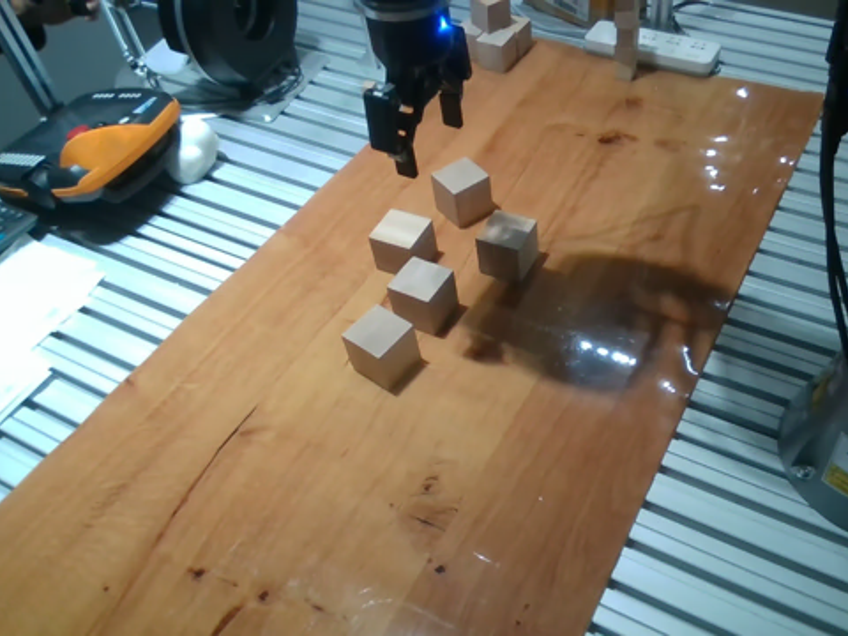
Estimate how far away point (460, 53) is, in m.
0.808
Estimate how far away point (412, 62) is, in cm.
72.1
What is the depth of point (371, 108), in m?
0.731
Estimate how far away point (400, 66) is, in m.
0.725
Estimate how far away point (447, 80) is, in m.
0.789
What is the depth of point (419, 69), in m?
0.750
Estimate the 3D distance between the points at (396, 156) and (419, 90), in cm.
6.8
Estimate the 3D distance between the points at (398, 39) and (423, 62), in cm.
3.0
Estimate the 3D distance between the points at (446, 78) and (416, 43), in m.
0.079
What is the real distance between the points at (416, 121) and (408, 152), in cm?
3.5
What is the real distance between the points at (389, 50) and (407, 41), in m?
0.021
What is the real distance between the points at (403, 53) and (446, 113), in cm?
14.1
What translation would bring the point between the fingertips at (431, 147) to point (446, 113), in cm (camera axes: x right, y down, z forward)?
1.3, -3.9, 1.8
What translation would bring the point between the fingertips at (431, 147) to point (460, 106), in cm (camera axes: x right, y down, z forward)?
2.9, -4.3, 0.4
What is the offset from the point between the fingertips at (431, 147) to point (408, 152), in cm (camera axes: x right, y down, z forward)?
-1.5, 1.6, -5.3
